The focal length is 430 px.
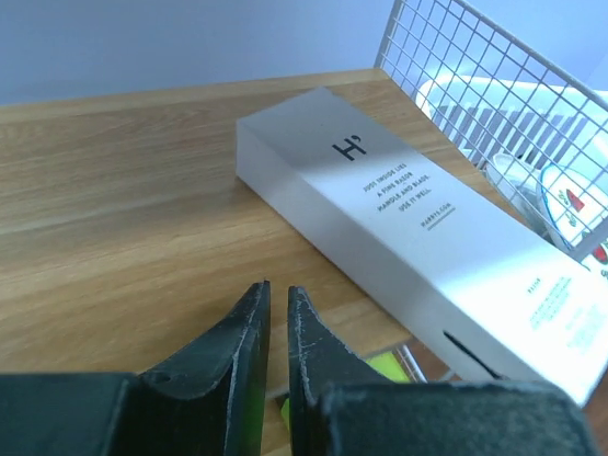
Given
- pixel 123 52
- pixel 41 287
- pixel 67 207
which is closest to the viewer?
pixel 41 287

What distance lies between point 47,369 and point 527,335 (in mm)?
159

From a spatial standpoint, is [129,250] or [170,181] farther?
[170,181]

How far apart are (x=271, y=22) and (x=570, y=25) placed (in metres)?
0.411

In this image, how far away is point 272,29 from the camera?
1.208ft

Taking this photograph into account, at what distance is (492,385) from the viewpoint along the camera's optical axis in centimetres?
3.4

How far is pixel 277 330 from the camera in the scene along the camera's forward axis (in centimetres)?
15.9

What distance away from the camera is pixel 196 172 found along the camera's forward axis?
21.3 centimetres

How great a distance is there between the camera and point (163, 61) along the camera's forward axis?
344 millimetres

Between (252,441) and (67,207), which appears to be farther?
(67,207)

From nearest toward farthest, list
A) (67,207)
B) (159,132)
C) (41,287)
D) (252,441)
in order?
1. (252,441)
2. (41,287)
3. (67,207)
4. (159,132)

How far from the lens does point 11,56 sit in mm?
291

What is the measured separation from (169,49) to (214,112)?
131mm

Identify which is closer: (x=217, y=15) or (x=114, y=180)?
(x=114, y=180)

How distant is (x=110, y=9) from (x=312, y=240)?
240 mm

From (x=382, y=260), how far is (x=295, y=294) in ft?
0.135

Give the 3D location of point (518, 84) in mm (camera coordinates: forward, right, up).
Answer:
(521, 264, 176)

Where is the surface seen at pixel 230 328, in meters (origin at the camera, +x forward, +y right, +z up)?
(0.103, -0.018, -0.024)

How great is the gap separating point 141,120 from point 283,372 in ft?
0.526

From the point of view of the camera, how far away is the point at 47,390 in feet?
0.108

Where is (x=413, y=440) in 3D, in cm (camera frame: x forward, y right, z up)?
(3.1, 0.8, -1.5)

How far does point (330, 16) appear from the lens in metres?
0.385

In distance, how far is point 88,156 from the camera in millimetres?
208
